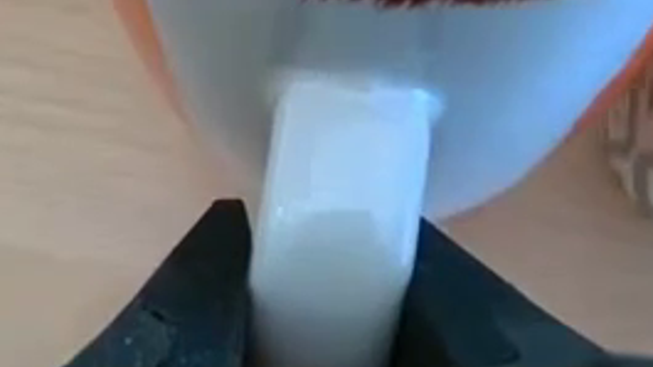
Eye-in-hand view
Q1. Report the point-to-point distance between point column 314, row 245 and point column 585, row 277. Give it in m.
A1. 0.115

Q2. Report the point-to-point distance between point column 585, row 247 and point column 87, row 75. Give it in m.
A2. 0.120

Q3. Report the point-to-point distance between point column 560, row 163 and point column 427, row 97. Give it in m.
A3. 0.115

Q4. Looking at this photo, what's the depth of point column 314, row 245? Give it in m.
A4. 0.077

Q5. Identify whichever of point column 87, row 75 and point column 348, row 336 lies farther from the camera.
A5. point column 87, row 75

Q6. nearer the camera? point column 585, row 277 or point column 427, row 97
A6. point column 427, row 97

